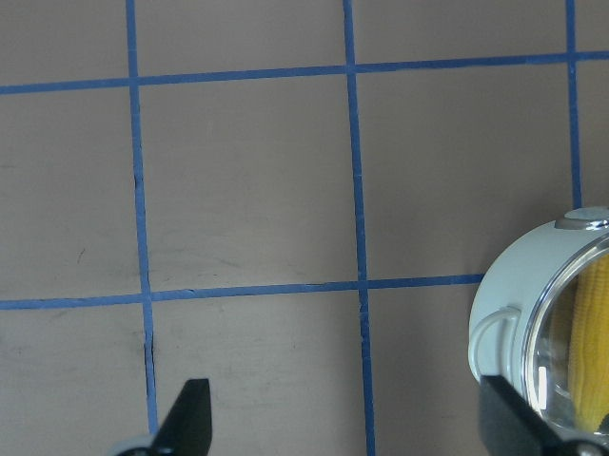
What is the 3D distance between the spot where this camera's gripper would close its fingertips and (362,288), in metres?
0.330

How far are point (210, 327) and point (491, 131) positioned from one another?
378 millimetres

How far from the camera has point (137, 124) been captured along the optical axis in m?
0.486

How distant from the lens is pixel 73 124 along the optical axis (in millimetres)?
486

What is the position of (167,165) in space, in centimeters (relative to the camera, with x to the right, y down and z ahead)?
(-15.5, -6.8, 48.6)

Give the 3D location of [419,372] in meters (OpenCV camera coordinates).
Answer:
(0.122, 0.162, 0.487)

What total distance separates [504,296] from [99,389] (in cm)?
43.7

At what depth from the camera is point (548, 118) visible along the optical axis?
1.587 ft

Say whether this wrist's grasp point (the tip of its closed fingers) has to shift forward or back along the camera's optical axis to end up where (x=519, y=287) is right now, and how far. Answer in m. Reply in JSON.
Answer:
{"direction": "forward", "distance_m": 0.225}

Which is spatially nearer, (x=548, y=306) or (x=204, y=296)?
(x=548, y=306)

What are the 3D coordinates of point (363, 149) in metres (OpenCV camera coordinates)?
(0.061, -0.086, 0.485)

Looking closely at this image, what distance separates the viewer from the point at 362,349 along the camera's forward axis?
19.19 inches

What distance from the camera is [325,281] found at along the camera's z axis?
48.7cm

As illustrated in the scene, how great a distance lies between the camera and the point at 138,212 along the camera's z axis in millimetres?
487

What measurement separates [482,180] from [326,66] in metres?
0.212

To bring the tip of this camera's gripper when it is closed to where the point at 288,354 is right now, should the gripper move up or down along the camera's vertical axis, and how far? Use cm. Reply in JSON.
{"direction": "down", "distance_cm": 8.3}

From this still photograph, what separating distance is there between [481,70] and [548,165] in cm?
12.8

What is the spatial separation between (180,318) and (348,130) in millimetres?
280

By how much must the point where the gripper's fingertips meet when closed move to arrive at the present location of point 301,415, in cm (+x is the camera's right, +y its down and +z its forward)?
(-2.0, 15.1, 32.8)

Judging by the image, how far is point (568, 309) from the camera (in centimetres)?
43.5

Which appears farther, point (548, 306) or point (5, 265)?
point (5, 265)

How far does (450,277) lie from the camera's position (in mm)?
486

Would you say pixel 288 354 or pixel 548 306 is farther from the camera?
pixel 288 354

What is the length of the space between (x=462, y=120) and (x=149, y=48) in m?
0.354

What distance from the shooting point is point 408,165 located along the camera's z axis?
1.592 ft
